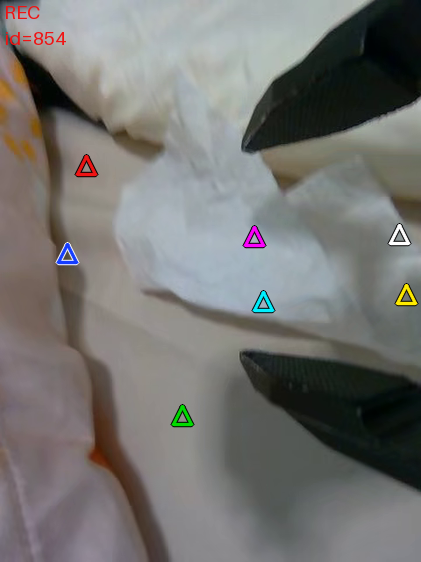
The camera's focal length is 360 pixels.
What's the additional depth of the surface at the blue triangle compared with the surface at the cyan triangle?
Close to 6.5 cm.
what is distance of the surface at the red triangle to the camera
Depth: 24.3 cm.
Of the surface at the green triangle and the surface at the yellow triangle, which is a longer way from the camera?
It's the surface at the green triangle.
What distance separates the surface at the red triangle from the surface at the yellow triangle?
Estimated: 21.0 cm.
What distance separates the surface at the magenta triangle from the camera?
Its depth is about 15.6 cm.
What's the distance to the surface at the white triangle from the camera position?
Approximately 14.4 cm.
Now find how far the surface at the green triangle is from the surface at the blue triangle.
My estimate is 12.0 cm.
